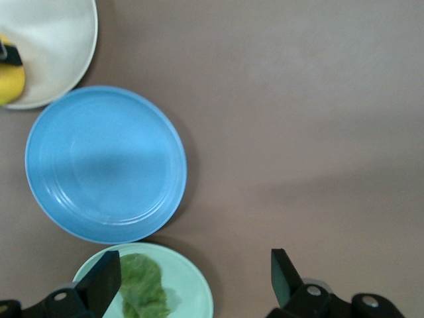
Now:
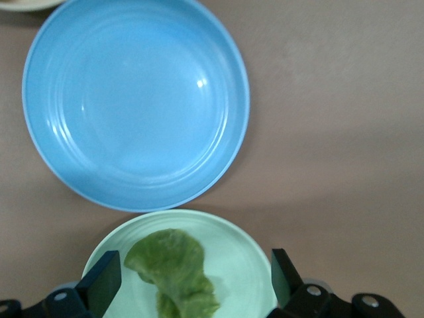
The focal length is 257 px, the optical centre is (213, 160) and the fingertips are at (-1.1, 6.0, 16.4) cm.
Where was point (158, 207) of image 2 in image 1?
[125, 240]
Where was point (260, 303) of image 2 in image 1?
[203, 309]
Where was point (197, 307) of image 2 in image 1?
[152, 312]
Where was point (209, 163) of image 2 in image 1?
[162, 207]
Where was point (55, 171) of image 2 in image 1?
[48, 213]
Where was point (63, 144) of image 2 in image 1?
[56, 193]
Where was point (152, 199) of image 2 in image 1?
[121, 233]
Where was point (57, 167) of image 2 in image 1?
[50, 211]
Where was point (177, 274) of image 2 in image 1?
[137, 288]
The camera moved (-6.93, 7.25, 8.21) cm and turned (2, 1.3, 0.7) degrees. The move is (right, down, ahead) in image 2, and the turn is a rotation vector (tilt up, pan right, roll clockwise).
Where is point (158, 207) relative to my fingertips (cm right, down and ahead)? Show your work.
Match in image 1: (125, 240)
Lens distortion: small
Corrected for the turn = (125, 240) rotated by (-2, -1.3, -0.7) degrees = (118, 252)
Disparity in y = 252 − 207 = 45 px
Pixels from centre = 252 − 160 = 92 px
Depth = (focal length × move down − pixels from centre × move ahead) / disparity = (257 × 7.25 − 92 × 8.21) / 45 = (1863.25 − 755.32) / 45 = 1107.93 / 45 = 24.6 cm
Right of the camera = (x − centre x) × depth / focal length = (158 − 213) × 24.6 / 257 = -5.3 cm
Down from the camera = (y − centre y) × depth / focal length = (207 − 160) × 24.6 / 257 = 4.5 cm
From the fingertips = (right, down, depth) − fingertips = (-5.3, 4.5, 24.6) − (-1.1, 6.0, 16.4) = (-4.2, -1.5, 8.2) cm
Is that point where the fingertips would close? no
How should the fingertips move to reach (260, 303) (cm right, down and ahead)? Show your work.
Match in image 1: (203, 309)
Lens distortion: small
Corrected for the turn = (203, 309) rotated by (-2, -1.3, -0.7) degrees = (199, 322)
Disparity in x = 199 − 260 = -61 px
Pixels from centre = 199 − 213 = -14 px
Depth = (focal length × move right − pixels from centre × move ahead) / disparity = (257 × (-6.93) − (-14) × 8.21) / (-61) = (-1781.01 − (-114.94)) / (-61) = -1666.07 / (-61) = 27.3 cm
Right of the camera ≈ 4.9 cm
Down from the camera ≈ 15.4 cm
From the fingertips = (right, down, depth) − fingertips = (4.9, 15.4, 27.3) − (-1.1, 6.0, 16.4) = (6.0, 9.4, 10.9) cm
Is that point where the fingertips would close? no
